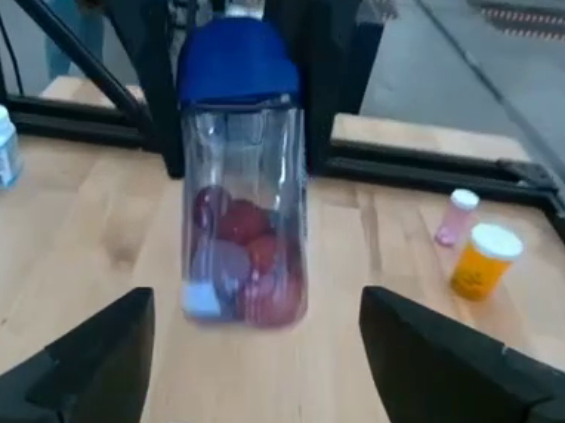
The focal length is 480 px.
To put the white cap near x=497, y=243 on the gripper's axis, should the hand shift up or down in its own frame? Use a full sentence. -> In gripper coordinates, the vertical direction toward the white cap near x=497, y=243 is down.
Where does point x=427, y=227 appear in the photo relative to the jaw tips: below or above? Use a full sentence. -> In the photo, point x=427, y=227 is above the jaw tips.
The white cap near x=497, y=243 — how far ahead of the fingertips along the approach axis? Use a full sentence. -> Moving straight along its axis, the tool tip reaches the level of the white cap near x=497, y=243 after 12.4 in.
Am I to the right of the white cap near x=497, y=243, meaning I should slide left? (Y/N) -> N
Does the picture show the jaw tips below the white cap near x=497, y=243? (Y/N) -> Y.
